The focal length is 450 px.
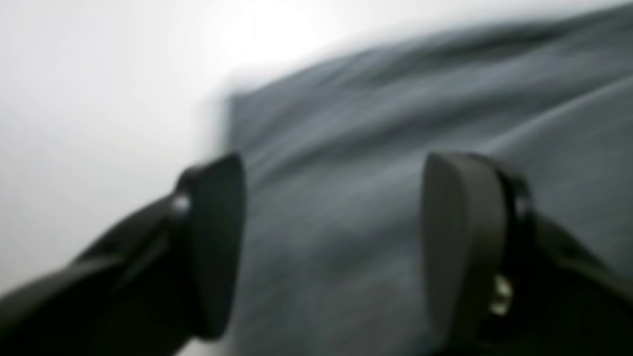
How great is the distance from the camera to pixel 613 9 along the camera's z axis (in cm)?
19.7

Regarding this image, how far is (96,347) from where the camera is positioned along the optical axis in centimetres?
6.8

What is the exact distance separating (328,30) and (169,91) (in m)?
0.075

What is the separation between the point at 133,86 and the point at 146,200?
52 mm

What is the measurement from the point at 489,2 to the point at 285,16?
0.302ft

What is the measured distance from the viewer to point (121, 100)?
0.669ft

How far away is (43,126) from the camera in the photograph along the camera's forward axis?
0.204 meters

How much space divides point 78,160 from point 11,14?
7.9 cm

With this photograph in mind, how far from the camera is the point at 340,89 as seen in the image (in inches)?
7.82

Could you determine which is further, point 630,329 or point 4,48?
point 4,48

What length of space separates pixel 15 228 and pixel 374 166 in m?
0.155

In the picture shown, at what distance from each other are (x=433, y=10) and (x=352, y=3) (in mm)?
37

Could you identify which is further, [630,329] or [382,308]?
[382,308]

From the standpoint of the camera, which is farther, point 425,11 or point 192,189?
point 425,11

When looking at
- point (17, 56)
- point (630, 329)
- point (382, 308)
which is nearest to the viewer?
point (630, 329)

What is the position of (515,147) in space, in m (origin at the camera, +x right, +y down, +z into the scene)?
(0.081, -0.012, 0.180)

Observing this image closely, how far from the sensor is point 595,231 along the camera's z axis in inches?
6.63

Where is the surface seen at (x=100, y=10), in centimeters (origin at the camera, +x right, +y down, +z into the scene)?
(-9.7, -7.6, 21.4)

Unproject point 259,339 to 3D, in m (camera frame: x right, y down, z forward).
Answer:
(-0.023, 0.066, 0.179)

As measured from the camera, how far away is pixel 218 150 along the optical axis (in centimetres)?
19.6

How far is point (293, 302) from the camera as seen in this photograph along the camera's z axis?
181 millimetres

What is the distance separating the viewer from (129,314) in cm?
7.5

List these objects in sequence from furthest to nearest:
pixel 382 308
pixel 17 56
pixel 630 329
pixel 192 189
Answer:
pixel 17 56
pixel 382 308
pixel 192 189
pixel 630 329
